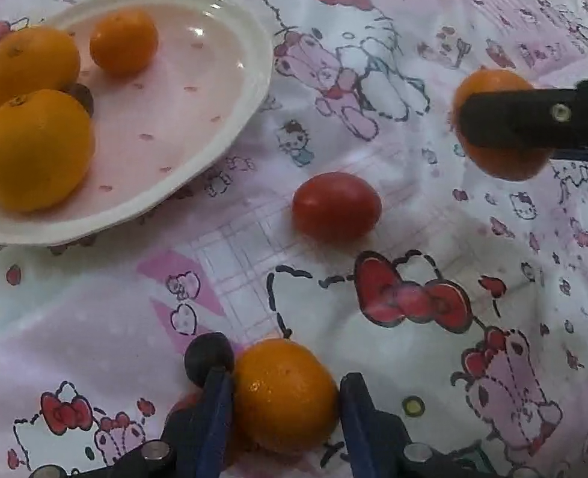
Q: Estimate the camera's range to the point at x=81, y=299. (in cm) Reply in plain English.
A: Estimated at 14.1 cm.
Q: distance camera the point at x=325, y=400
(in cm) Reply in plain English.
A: I'd say 11.0 cm.
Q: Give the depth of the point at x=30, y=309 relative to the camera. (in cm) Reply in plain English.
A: 13.5 cm.
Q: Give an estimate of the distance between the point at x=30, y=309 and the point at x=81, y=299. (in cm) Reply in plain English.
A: I get 2.8 cm.
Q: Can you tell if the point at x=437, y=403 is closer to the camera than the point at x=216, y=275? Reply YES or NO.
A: YES
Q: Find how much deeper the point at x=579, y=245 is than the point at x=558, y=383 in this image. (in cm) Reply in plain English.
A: Roughly 4.3 cm farther from the camera.
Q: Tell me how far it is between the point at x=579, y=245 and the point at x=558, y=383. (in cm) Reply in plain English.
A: Around 9.2 cm.
